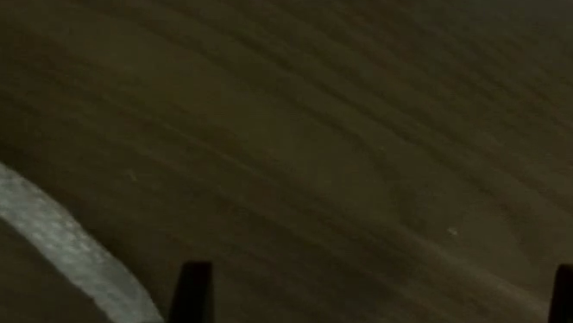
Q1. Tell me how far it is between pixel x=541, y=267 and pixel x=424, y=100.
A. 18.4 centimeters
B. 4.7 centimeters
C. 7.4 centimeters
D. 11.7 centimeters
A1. C. 7.4 centimeters

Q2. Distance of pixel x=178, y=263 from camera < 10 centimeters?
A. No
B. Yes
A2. A. No

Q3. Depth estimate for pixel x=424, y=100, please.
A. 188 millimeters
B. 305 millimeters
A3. A. 188 millimeters

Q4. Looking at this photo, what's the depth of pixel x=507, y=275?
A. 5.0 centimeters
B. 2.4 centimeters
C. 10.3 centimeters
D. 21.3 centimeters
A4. D. 21.3 centimeters

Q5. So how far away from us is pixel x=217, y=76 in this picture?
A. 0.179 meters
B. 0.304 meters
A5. A. 0.179 meters

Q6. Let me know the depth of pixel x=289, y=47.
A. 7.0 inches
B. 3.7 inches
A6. A. 7.0 inches

